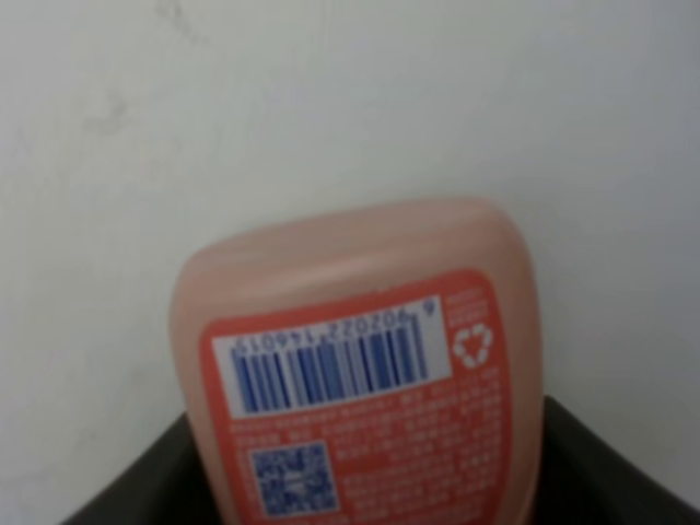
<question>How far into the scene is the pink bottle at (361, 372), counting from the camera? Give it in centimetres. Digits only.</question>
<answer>8.3</answer>
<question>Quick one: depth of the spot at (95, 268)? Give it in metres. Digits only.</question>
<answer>0.115</answer>
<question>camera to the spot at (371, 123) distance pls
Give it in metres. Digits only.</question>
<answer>0.112</answer>
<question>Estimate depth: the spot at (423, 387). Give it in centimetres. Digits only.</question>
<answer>8.5</answer>
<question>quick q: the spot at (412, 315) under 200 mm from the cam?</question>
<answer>yes</answer>
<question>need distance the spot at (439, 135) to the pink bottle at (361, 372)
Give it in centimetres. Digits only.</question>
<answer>4.9</answer>
